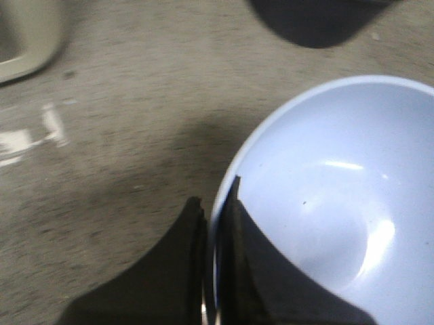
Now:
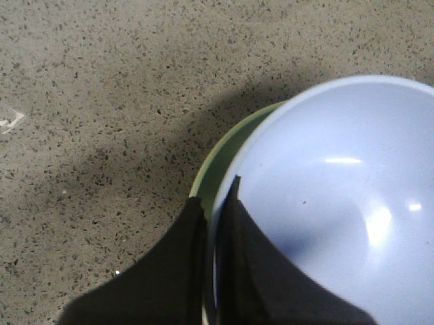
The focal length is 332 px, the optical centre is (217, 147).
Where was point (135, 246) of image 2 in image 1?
hidden
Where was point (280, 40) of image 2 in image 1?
hidden
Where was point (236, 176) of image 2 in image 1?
moved
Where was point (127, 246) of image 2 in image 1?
hidden
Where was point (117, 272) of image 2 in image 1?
hidden
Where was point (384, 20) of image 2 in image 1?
hidden
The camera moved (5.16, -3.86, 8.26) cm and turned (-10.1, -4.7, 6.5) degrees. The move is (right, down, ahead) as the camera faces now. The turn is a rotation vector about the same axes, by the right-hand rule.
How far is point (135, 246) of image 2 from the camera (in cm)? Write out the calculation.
Match in image 1: hidden, so can't triangulate
Depth ≈ 19.4 cm
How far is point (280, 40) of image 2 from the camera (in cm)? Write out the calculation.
Match in image 1: hidden, so can't triangulate
Depth ≈ 22.8 cm
